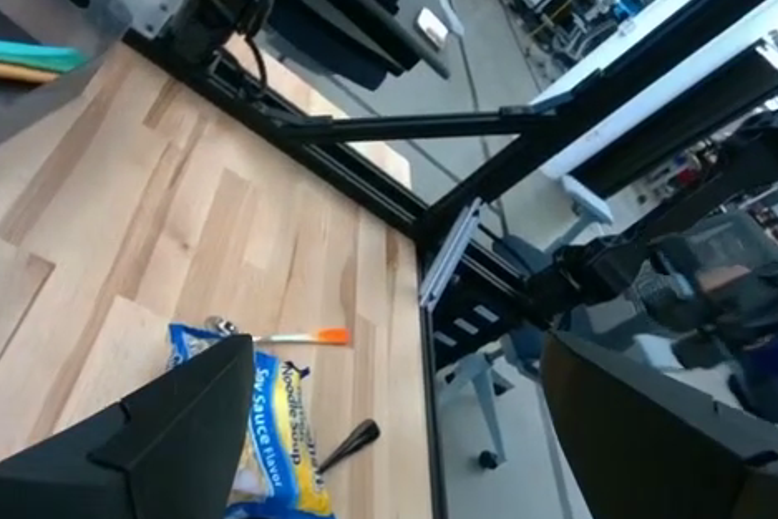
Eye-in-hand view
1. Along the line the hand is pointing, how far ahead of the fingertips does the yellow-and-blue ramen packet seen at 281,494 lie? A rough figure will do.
17 cm
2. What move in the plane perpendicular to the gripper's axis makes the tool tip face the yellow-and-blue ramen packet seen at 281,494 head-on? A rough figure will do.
Left by 5 cm, down by 20 cm
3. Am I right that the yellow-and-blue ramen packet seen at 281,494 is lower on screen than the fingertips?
Yes
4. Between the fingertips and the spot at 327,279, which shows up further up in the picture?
The spot at 327,279
